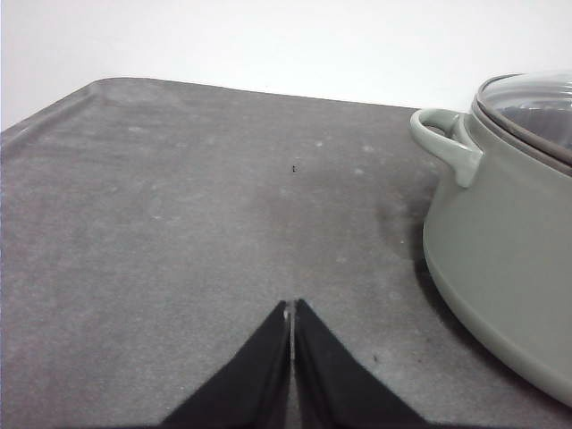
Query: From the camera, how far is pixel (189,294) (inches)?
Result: 11 in.
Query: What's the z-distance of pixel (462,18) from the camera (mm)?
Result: 653 mm.
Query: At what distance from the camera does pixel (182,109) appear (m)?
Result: 0.61 m.
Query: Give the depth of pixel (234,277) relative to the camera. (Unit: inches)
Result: 12 in.
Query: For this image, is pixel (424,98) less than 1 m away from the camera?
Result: Yep.
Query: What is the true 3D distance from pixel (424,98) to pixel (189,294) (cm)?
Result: 59 cm.
